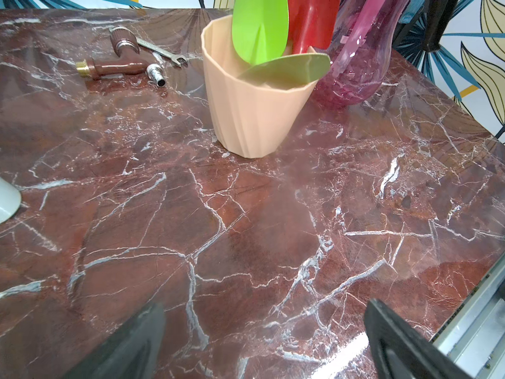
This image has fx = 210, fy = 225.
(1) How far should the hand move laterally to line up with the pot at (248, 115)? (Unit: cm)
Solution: left 1.5 centimetres
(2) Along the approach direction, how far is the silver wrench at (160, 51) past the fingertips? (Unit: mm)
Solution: 387 millimetres
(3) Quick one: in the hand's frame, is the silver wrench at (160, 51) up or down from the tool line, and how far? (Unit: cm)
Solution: up 12.3 centimetres
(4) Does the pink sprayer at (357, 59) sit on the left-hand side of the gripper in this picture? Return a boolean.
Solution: false
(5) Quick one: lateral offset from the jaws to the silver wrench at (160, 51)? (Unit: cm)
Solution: left 18.5 centimetres
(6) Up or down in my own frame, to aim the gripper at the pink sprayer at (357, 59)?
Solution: up
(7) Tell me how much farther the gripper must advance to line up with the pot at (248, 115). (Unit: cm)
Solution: 18.0 centimetres
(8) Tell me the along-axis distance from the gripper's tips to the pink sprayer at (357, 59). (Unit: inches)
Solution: 14.2 inches
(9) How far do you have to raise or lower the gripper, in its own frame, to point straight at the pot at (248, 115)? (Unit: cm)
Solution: up 5.0 centimetres
